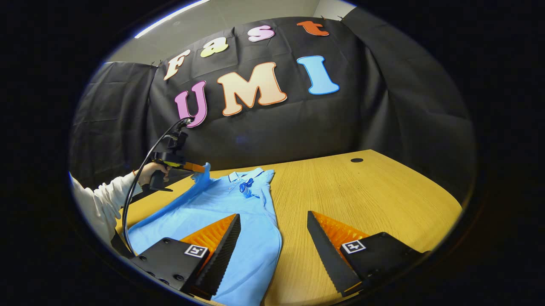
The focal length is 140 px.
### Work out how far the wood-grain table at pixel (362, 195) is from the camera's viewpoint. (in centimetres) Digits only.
25.3

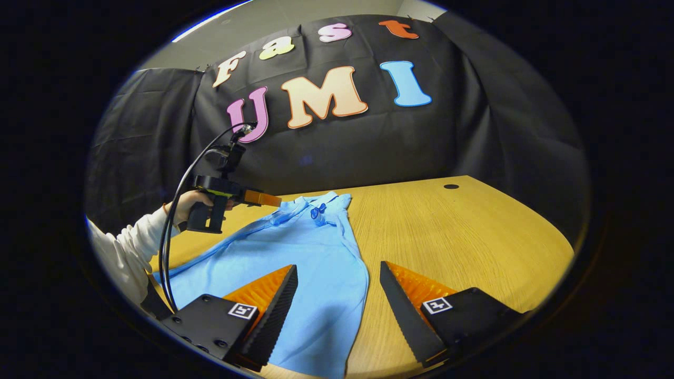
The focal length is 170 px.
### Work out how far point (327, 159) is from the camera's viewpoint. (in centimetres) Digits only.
70.6

